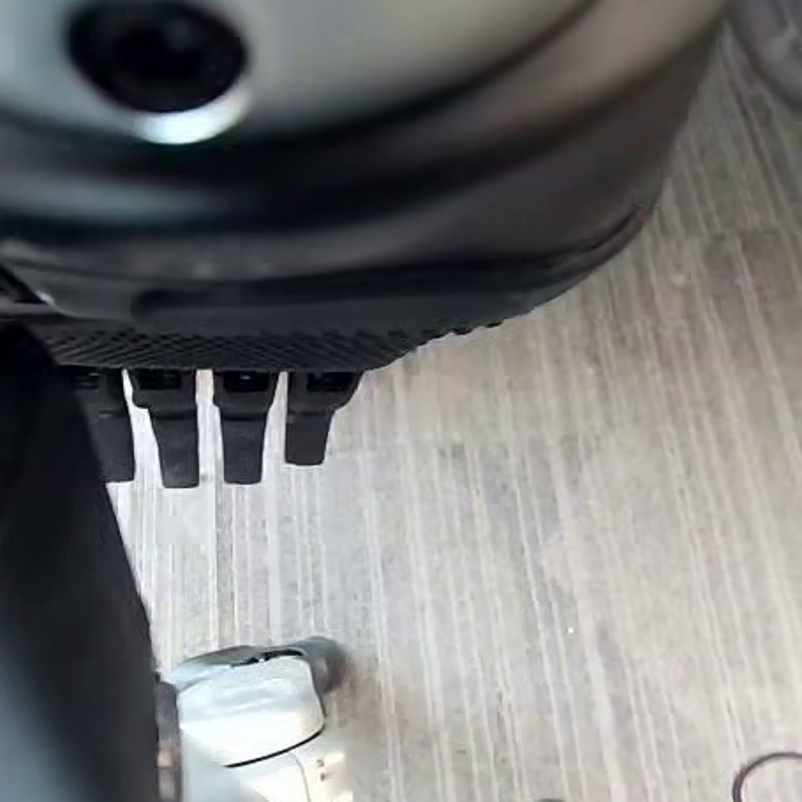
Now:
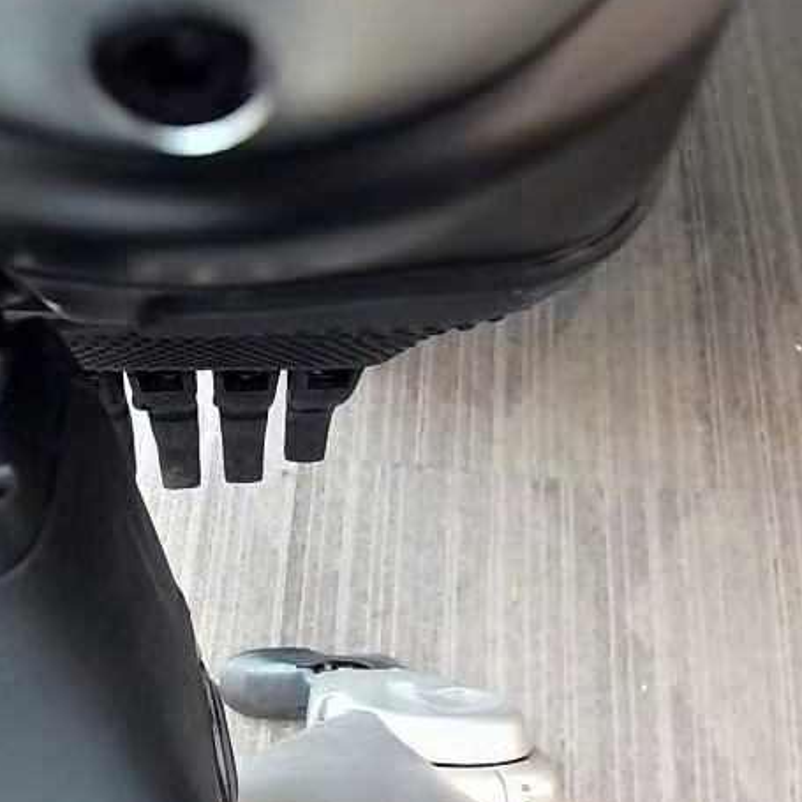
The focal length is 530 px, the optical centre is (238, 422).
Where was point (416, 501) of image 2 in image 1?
[333, 485]
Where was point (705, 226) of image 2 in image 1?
hidden
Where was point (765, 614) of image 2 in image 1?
[677, 542]
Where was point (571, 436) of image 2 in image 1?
[470, 398]
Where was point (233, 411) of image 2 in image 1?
on the gripper
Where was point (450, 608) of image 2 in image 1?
[377, 584]
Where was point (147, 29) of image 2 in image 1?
on the gripper
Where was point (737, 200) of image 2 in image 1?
hidden
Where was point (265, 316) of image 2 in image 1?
on the gripper
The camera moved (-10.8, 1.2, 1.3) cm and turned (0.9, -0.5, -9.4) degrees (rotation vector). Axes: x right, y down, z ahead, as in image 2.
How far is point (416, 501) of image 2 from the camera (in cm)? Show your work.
Same point in image 1: (333, 485)
Lens distortion: small
With the camera's turn undone = (333, 485) rotated by (-0.9, 0.5, 9.4) degrees = (326, 509)
Parallax in x = 326 - 416 = -90 px
Pixels from centre = 326 - 238 = 88 px
Depth = (focal length × move right - pixels from centre × move ahead) / parallax = (530 × (-10.8) - 88 × 1.3) / (-90) = (-5724 - 114.4) / (-90) = -5838.4 / (-90) = 64.9 cm
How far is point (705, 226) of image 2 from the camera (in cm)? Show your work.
Same point in image 1: hidden, so can't triangulate
Depth ≈ 65.9 cm
